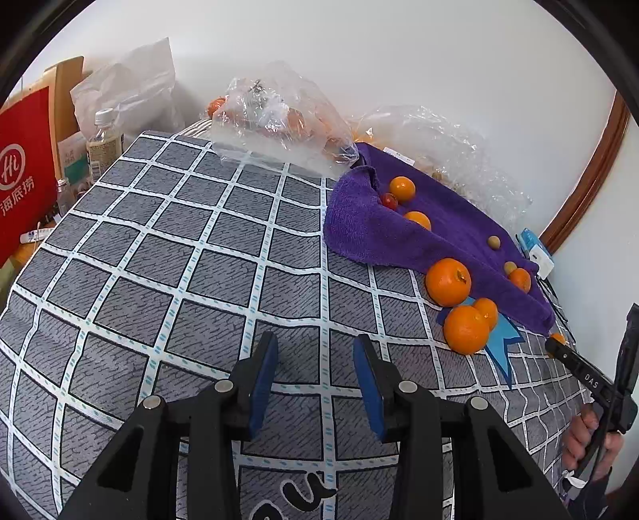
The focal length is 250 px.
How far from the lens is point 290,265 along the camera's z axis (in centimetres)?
16.2

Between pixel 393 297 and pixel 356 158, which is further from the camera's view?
pixel 356 158

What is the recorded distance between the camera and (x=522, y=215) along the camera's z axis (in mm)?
507

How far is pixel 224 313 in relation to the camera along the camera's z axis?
0.402ft

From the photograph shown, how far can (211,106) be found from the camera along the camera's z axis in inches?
11.48

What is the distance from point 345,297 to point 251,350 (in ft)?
0.235

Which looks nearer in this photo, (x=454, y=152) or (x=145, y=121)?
(x=145, y=121)

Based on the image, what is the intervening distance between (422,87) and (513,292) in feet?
1.353

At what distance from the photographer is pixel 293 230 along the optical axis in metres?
0.187

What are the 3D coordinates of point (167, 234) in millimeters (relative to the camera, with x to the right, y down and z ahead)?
(-97, -28, 139)

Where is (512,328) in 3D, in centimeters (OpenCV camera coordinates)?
(24.0, 6.2, 22.4)

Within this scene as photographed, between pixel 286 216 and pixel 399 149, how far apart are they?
307 millimetres

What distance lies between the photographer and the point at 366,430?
10.3 centimetres

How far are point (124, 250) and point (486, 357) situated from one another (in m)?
0.292

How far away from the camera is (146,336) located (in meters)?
0.094

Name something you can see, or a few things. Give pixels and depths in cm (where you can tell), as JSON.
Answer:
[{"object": "red paper bag", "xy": [24, 176]}, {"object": "grey checked bedspread", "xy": [168, 256], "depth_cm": 12.9}, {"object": "red cherry tomato", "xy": [389, 201]}, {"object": "large tangerine", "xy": [448, 281], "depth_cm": 17.7}, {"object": "purple towel", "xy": [403, 236], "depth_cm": 18.2}, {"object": "clear plastic bag", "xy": [276, 124]}]

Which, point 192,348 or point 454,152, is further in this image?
point 454,152

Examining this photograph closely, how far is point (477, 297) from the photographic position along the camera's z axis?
22.1 cm
